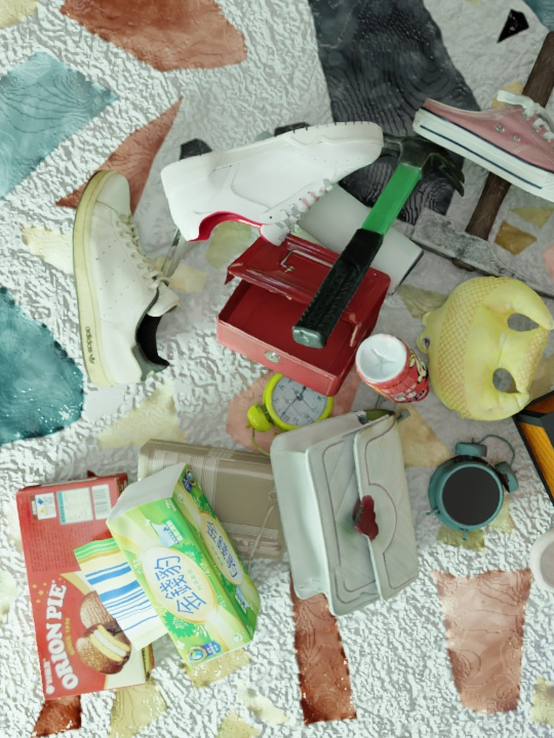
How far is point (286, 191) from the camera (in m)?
0.950
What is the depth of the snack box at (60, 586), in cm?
106.0
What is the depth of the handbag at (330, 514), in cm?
103.5
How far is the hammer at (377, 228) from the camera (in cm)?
99.6
